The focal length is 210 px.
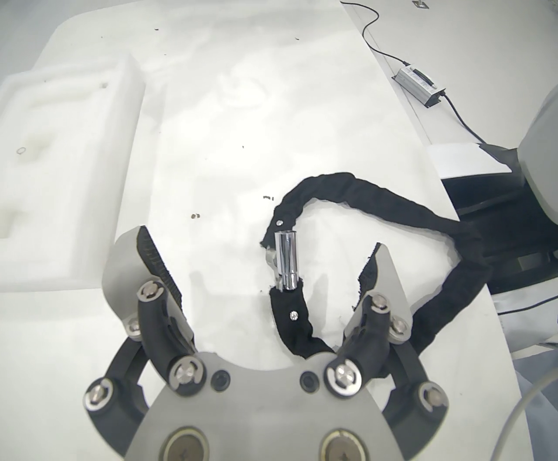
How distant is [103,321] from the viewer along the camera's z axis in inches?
7.31

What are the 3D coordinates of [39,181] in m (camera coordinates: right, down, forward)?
(-0.240, -0.055, 0.202)

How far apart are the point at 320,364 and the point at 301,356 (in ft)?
0.368

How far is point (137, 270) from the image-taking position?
8.8 centimetres

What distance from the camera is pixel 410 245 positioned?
0.212 meters

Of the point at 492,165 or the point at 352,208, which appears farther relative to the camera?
the point at 492,165

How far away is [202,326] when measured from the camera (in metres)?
0.186

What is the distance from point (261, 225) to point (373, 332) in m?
0.159

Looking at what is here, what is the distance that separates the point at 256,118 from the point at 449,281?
287 mm

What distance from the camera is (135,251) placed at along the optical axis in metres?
0.092

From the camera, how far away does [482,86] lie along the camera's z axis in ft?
3.959

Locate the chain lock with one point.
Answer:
(418,214)

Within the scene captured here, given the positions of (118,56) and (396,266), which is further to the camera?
(118,56)

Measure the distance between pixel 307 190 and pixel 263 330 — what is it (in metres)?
0.138

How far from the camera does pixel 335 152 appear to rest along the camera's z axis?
254 millimetres

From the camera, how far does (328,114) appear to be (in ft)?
0.909

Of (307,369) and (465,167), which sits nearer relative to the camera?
(307,369)

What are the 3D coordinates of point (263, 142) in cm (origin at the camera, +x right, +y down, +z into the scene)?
(-0.4, -11.5, 26.0)
